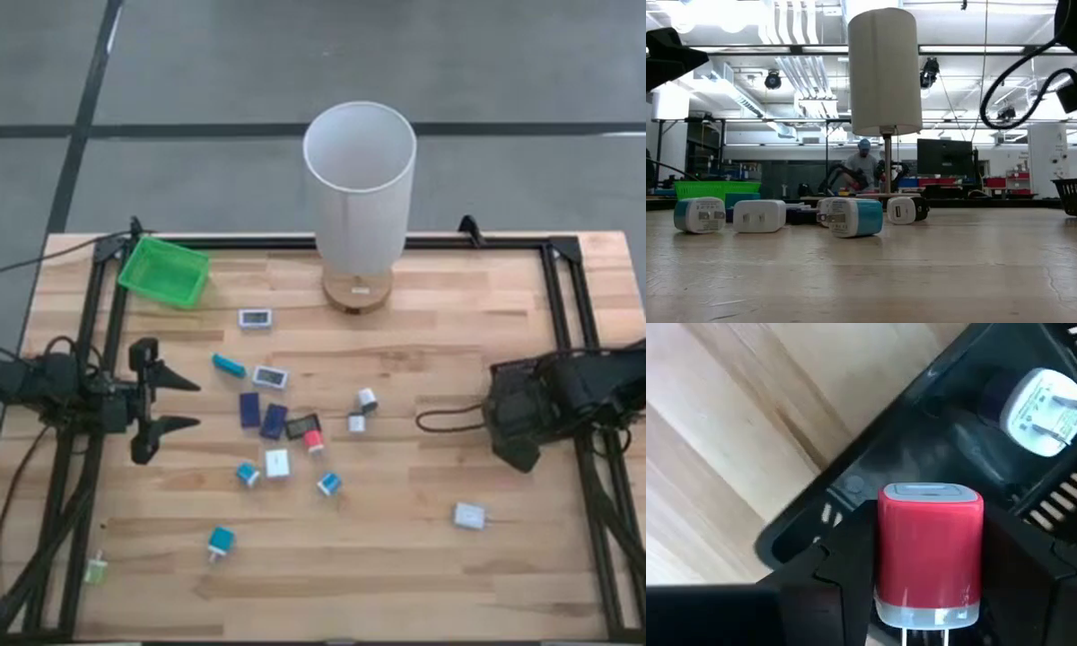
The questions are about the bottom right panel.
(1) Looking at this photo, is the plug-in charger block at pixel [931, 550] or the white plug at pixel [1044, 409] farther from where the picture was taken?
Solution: Of the plug-in charger block at pixel [931, 550] and the white plug at pixel [1044, 409], the camera is farther from the white plug.
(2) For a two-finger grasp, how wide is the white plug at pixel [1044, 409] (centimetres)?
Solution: The span of the white plug at pixel [1044, 409] from edge to edge is 3.0 cm.
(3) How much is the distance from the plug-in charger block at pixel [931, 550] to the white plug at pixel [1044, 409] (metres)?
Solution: The distance of the plug-in charger block at pixel [931, 550] from the white plug at pixel [1044, 409] is about 0.075 m.
